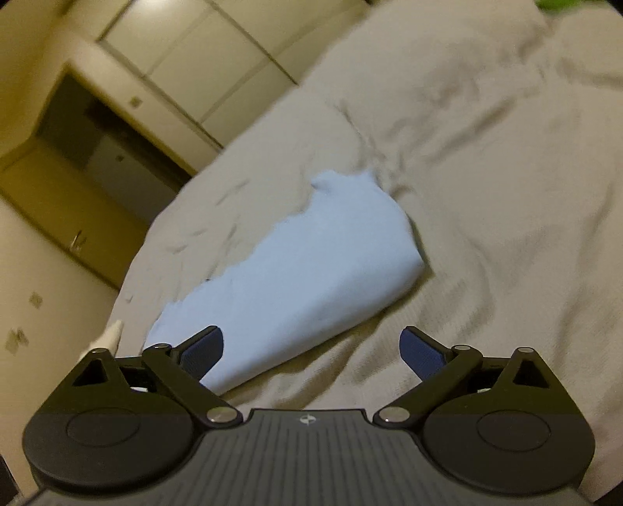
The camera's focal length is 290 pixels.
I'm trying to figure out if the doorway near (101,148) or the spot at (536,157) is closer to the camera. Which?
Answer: spot at (536,157)
